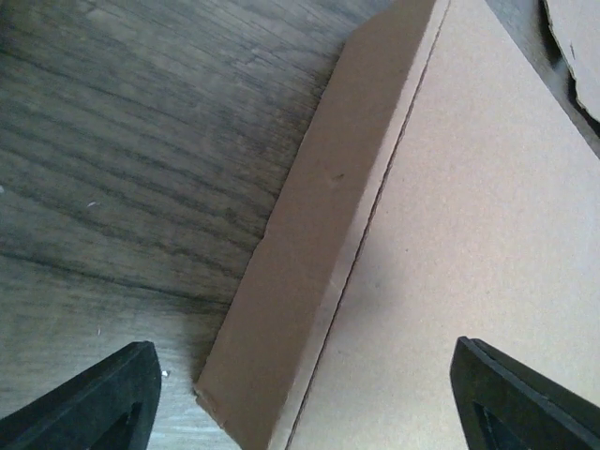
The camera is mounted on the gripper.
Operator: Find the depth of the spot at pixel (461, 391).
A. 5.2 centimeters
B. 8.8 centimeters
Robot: B. 8.8 centimeters
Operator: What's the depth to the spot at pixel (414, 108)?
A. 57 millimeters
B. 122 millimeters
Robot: B. 122 millimeters
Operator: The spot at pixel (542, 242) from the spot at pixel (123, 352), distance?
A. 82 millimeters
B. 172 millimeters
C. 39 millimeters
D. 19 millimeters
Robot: B. 172 millimeters
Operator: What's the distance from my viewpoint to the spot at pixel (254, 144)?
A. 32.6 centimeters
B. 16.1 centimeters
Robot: B. 16.1 centimeters
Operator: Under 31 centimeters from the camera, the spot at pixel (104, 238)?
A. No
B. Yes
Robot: B. Yes
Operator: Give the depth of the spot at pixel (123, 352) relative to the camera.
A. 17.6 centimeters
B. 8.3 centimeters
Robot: B. 8.3 centimeters
